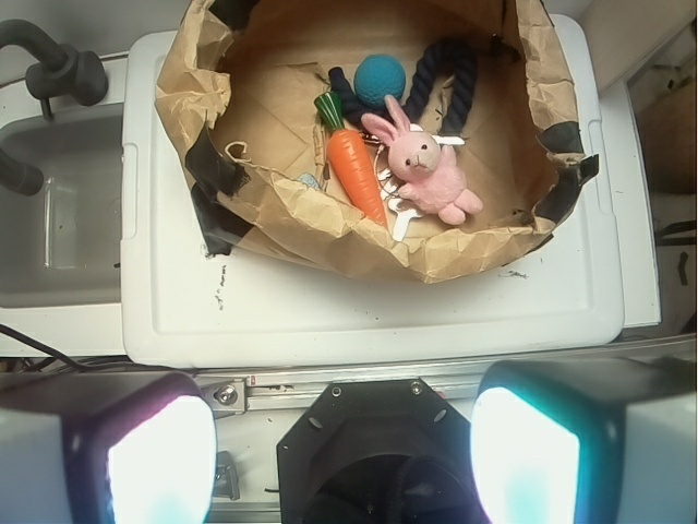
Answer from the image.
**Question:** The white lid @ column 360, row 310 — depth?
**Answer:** 27.6 cm

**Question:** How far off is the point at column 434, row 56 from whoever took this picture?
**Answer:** 27.2 cm

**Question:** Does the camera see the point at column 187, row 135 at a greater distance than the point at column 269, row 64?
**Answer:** no

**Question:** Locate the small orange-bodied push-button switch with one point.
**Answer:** not in frame

